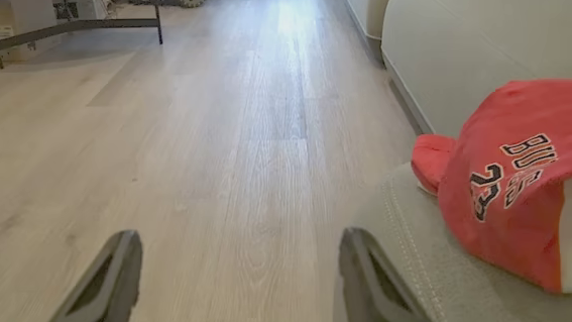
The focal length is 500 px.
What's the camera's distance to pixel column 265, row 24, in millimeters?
2535 millimeters

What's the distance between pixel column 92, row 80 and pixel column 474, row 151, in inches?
71 inches

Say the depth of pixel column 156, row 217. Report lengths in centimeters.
103 centimeters

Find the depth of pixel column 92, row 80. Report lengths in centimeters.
188 centimeters

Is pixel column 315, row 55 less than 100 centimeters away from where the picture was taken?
No

